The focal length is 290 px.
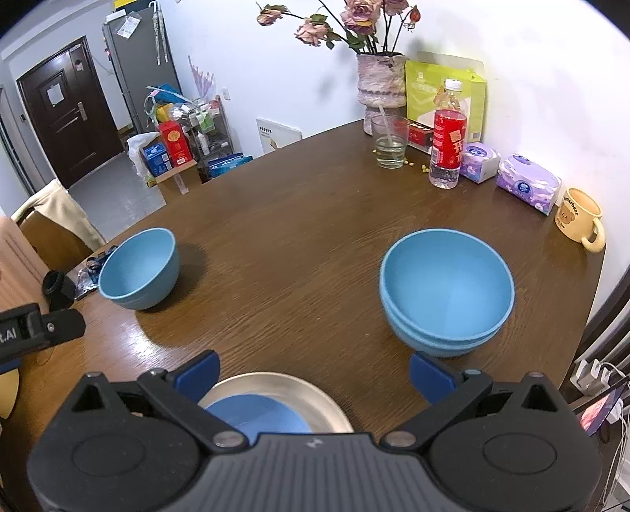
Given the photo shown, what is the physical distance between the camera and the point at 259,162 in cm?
70.6

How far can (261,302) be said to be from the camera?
413mm

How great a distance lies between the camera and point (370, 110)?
0.696 metres

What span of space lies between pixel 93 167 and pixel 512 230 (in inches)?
199.80

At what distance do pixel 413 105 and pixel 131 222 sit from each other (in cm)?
231.7

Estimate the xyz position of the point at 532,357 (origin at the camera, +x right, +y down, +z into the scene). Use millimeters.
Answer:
(287, 96, 304)

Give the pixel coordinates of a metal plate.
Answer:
(277, 395)

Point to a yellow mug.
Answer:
(579,219)

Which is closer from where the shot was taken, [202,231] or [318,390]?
[318,390]

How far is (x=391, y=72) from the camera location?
574 millimetres

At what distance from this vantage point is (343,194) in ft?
1.850

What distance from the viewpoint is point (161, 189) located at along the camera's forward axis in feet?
5.734

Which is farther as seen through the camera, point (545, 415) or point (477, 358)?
point (477, 358)

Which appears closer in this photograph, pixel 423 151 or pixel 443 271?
pixel 443 271

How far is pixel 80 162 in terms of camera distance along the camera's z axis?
10.190 ft

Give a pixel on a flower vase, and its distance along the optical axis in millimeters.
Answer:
(380, 84), 603 millimeters

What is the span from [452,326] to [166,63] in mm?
3234

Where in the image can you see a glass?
(389, 142)

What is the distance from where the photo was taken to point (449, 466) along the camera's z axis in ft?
0.150

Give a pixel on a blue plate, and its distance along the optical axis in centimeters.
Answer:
[258, 417], 28.2 centimeters

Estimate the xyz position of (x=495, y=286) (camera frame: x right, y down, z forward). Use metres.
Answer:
(0.212, 0.002, 0.301)

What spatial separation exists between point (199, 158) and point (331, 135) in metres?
1.528

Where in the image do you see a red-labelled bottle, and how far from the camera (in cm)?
(447,151), 48.1 cm
